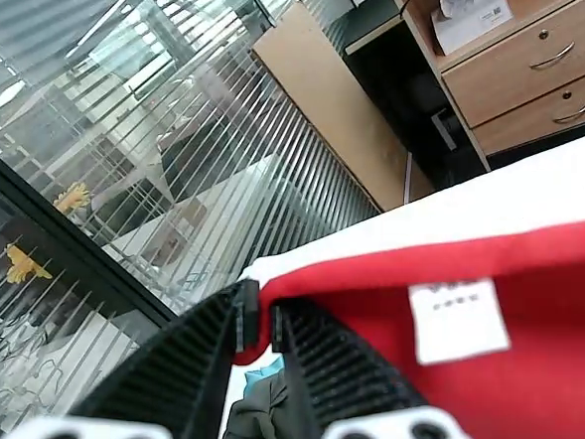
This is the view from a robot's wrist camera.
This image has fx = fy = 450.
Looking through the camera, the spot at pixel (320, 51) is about 152.9 cm away.
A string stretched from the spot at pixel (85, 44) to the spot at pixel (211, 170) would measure 36.8 cm.
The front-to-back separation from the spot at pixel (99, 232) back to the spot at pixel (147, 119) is 16.7 cm.
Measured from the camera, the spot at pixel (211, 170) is 107.1 cm away.
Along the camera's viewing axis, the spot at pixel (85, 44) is 88.9 cm out.
